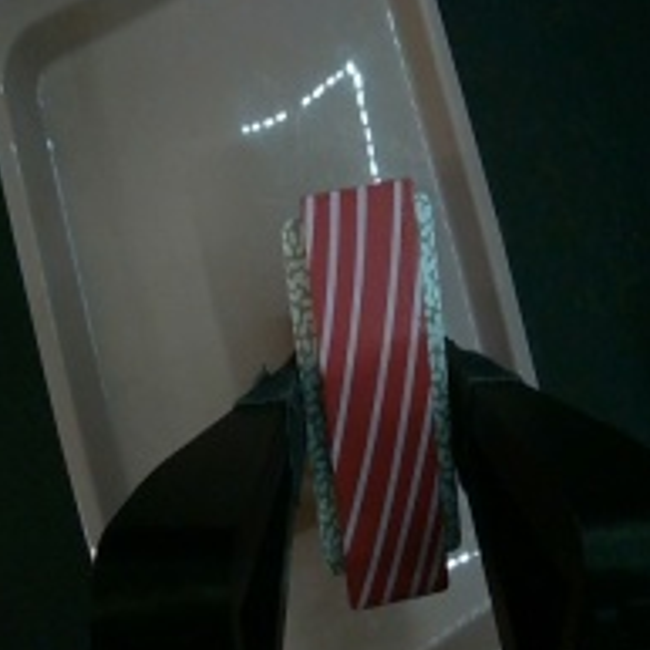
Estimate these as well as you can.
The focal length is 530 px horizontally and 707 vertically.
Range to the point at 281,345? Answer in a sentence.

As far as I can tell, the point at 281,345 is 0.178 meters from the camera.

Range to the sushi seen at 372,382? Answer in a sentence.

As far as I can tell, the sushi seen at 372,382 is 0.114 meters from the camera.

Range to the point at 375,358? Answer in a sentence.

As far as I can tell, the point at 375,358 is 0.114 meters from the camera.

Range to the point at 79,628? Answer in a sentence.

As far as I can tell, the point at 79,628 is 0.171 meters from the camera.

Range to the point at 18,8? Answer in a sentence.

As far as I can tell, the point at 18,8 is 0.169 meters from the camera.

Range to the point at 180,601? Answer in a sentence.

As far as I can tell, the point at 180,601 is 0.072 meters from the camera.

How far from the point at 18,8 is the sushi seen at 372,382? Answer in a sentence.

The distance of the sushi seen at 372,382 from the point at 18,8 is about 0.147 meters.

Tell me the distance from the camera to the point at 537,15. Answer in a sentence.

From where the picture was taken, the point at 537,15 is about 0.192 meters away.

